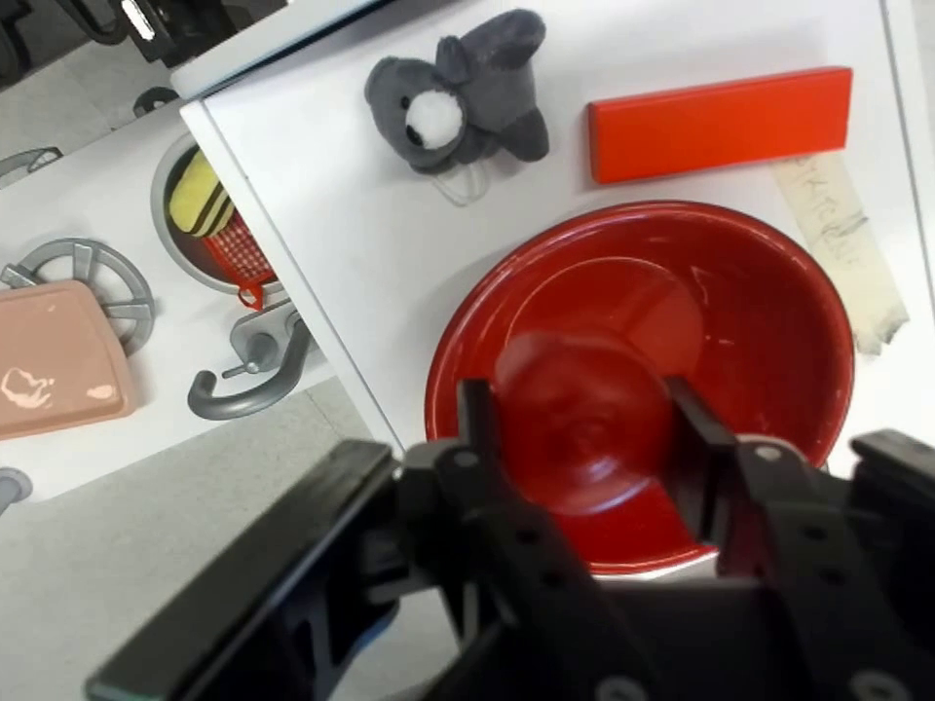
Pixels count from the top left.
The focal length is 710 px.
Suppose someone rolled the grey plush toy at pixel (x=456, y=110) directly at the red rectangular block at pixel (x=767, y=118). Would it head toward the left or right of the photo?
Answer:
Right.
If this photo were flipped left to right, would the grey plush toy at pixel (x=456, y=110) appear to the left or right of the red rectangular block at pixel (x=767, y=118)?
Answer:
Right.
